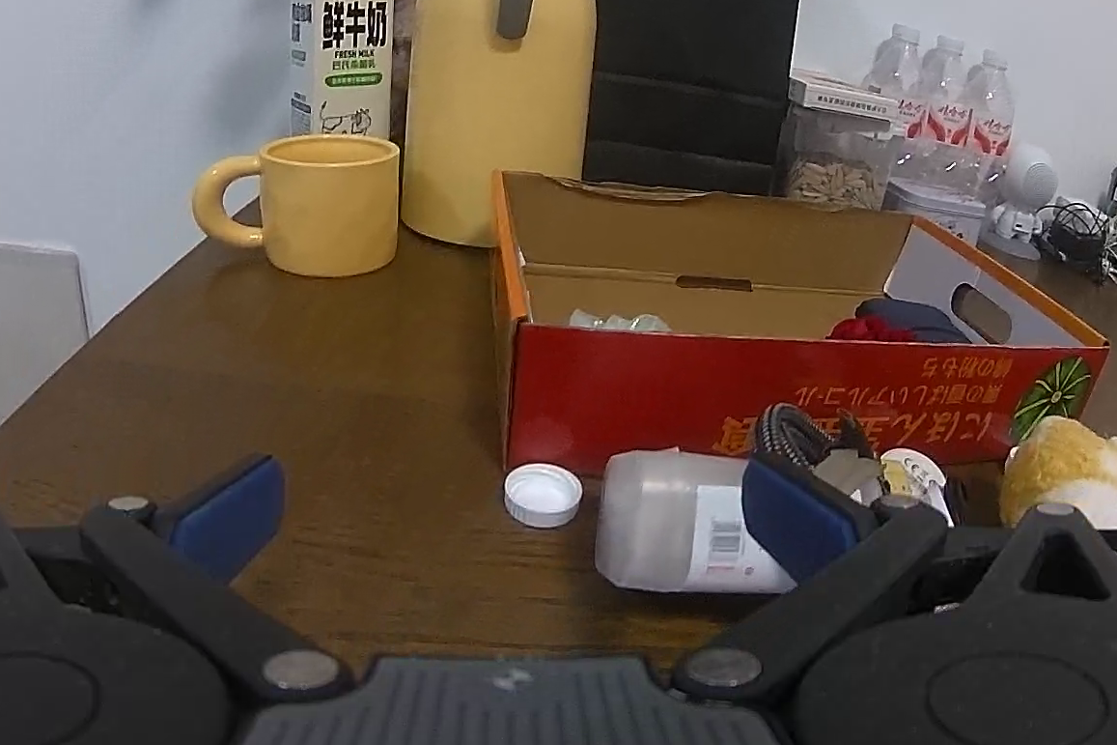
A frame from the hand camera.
the loose white cap seen at column 543, row 495 is the destination; in depth from the camera, the yellow mug goes closer
The horizontal direction the loose white cap seen at column 543, row 495 must move in the image to reach the yellow mug is left.
The translation of the yellow mug seen at column 325, row 206 that puts it where the black paper bag seen at column 687, row 22 is, in camera coordinates, is 10.7 in right, 7.2 in up and 6.2 in forward.
The horizontal direction the yellow jug must move in the image to reach the yellow mug is left.
Pushing the black paper bag seen at column 687, row 22 to the white plastic bottle moves it, in depth from the camera, closer
